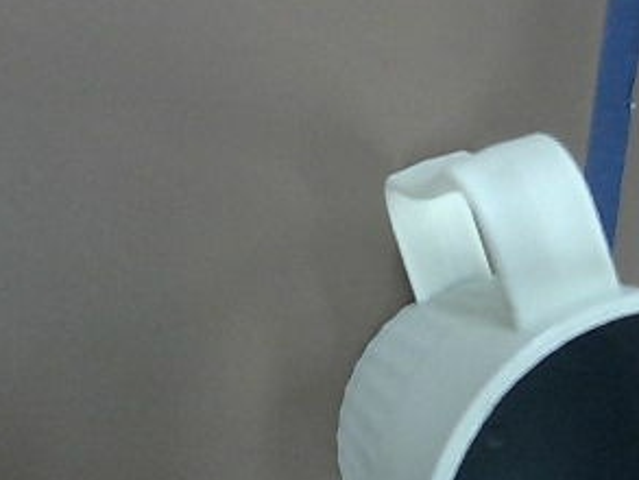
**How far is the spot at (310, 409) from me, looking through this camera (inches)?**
Approximately 9.3 inches

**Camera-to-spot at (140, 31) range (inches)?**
Approximately 9.0 inches

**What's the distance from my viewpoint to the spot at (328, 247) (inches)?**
Approximately 9.2 inches

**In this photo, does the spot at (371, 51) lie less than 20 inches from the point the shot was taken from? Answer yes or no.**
Yes

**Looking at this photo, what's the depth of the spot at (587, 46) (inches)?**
Approximately 9.5 inches

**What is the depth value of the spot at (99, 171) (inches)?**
Approximately 9.0 inches

